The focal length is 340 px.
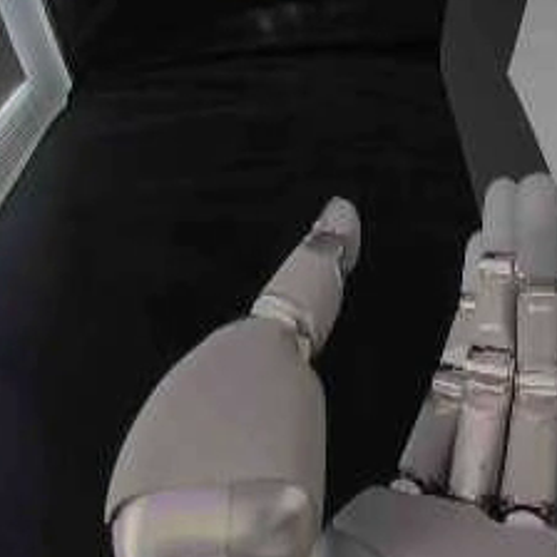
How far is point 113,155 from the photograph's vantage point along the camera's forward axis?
1271 mm

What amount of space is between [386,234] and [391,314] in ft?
0.62

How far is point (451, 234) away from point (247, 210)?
1.912ft

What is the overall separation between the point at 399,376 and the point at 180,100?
119.0 cm

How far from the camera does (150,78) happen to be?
4.811 feet

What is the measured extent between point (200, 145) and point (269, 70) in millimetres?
394

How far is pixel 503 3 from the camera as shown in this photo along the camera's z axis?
1.004ft

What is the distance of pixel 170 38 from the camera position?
1427 millimetres

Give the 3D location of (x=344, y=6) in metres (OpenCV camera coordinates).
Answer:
(0.206, -0.860, 1.168)

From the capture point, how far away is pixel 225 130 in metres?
1.19

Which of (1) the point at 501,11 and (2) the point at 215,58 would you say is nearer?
(1) the point at 501,11

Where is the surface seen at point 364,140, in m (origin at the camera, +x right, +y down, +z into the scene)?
(0.261, -0.359, 1.035)

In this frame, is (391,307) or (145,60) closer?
(391,307)

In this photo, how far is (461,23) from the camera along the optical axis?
48.8cm

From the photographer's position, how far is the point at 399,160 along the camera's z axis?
0.97 metres

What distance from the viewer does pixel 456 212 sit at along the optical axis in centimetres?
85.8

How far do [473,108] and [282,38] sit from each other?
108.7 cm

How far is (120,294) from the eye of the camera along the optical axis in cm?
97.1

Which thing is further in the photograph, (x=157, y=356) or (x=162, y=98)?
(x=162, y=98)

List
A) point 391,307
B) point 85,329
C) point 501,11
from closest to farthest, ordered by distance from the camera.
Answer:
point 501,11 → point 391,307 → point 85,329

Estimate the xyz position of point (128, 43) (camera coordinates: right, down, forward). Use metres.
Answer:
(-0.766, -0.877, 1.468)

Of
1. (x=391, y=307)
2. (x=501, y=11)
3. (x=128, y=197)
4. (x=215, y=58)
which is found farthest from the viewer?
(x=215, y=58)

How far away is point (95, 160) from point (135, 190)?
1.026 feet
